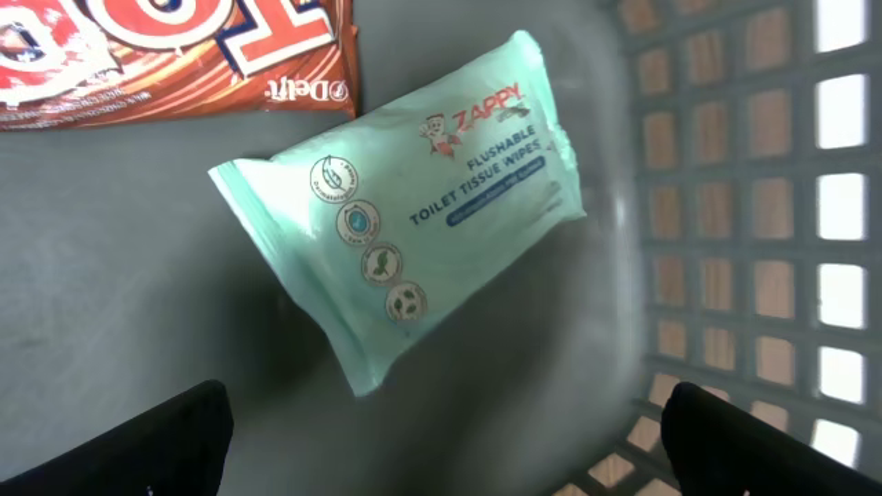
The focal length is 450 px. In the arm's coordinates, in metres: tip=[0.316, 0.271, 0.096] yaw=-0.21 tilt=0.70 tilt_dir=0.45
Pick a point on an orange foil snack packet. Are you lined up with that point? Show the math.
Orange foil snack packet: at (112, 61)
Where the gripper would land if lowered vertically: (340, 346)
Error right in the image: about -0.058 m
Error up in the image: about 0.078 m
Image right, in the arm's axes = (cos(yaw), sin(yaw)) = (cos(-0.21), sin(-0.21)) = (0.978, -0.208)
Image up, in the arm's axes = (-sin(yaw), cos(yaw)) = (0.208, 0.978)
Move = error right * image right + error up * image up = -0.058 * (0.978, -0.208) + 0.078 * (0.208, 0.978) = (-0.041, 0.088) m
Target = tip + move = (0.316, 0.271) + (-0.041, 0.088) = (0.275, 0.359) m
Length of the move = sqrt((-0.041)^2 + 0.088^2) = 0.097 m
Lined up (within 0.02 m)? 0.097 >= 0.02, so no
